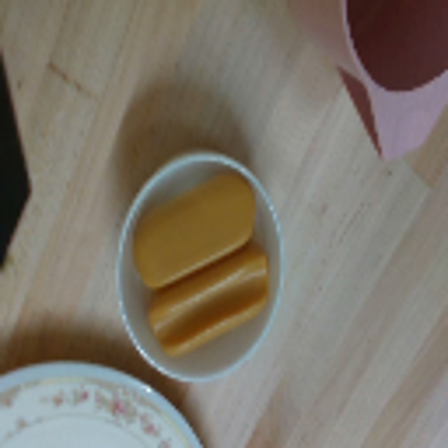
3D distance between the white bowl at [218, 358] and the patterned plate at [47, 404] ... 13.7cm.
the white bowl at [218, 358]_width ... 10.7cm.
depth to the patterned plate ... 32.6cm.
